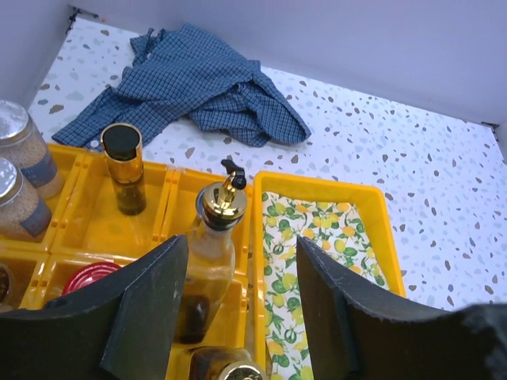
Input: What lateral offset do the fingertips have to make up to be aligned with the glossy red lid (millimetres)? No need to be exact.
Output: Left 157 millimetres
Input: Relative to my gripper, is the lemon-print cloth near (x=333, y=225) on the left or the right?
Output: Right
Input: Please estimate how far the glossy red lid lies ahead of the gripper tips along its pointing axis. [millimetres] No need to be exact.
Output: About 69 millimetres
